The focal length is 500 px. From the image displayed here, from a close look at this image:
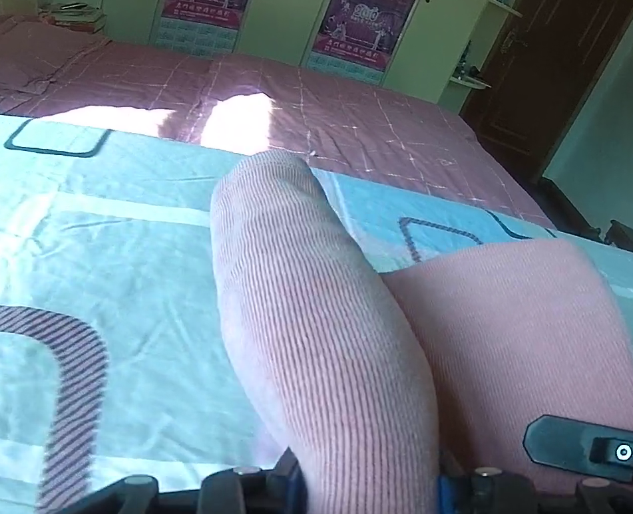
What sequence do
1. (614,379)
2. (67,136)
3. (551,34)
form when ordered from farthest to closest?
(551,34) → (67,136) → (614,379)

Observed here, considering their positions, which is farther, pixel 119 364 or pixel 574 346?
pixel 119 364

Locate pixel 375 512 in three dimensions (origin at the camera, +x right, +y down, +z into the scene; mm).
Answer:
(14, 62, 109)

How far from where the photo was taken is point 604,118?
2.94 m

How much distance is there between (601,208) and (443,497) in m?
3.30

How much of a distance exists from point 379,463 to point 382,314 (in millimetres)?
49

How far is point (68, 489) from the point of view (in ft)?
0.65

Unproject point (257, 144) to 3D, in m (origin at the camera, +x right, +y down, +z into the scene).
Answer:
(-0.132, -0.252, 1.087)

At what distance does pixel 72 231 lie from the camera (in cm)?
35.2

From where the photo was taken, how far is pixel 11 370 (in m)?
0.24

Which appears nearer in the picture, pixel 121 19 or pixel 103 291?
pixel 103 291

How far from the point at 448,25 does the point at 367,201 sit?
85.12 inches

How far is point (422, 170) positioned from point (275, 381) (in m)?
1.18

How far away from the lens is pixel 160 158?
47.2 centimetres

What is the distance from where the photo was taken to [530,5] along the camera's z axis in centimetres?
261.0

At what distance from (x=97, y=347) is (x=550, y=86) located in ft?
11.12

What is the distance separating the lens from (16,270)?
12.02 inches

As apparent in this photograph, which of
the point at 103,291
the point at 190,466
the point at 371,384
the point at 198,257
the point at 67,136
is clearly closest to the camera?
the point at 371,384

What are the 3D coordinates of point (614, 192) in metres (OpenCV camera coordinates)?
(1.866, -0.477, 2.756)

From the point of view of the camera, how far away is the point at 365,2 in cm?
217.3

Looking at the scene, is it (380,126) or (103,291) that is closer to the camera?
(103,291)

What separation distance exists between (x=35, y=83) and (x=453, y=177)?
3.993 feet

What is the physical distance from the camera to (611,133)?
2.86m
